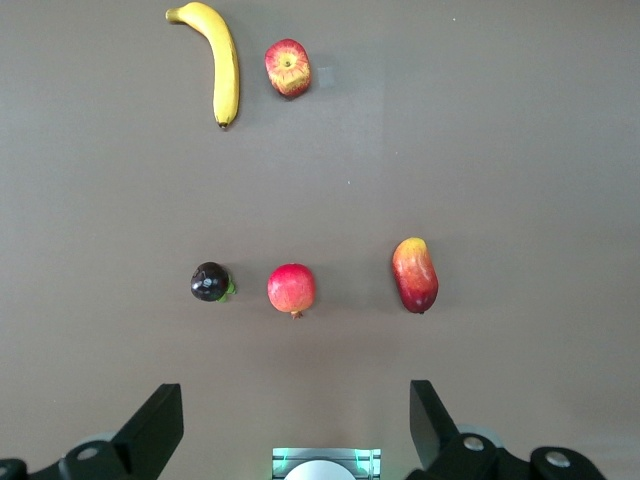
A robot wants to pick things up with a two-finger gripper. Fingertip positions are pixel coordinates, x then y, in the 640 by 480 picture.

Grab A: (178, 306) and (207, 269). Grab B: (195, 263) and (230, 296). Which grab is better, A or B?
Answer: B

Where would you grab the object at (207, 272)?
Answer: [[196, 261], [229, 299]]

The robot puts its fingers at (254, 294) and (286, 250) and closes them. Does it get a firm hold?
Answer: No

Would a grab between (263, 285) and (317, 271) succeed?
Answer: Yes

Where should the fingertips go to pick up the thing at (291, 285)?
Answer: [[265, 278], [319, 296]]

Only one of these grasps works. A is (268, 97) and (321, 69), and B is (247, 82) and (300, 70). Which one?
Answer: A

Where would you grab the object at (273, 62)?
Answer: [[263, 79], [315, 62]]

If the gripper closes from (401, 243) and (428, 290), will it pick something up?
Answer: No

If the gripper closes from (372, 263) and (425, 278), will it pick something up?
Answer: No

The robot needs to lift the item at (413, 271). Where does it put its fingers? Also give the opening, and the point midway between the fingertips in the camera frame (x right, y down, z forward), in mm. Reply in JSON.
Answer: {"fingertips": [[389, 282], [438, 267]], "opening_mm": 83, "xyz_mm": [146, 50, 625]}

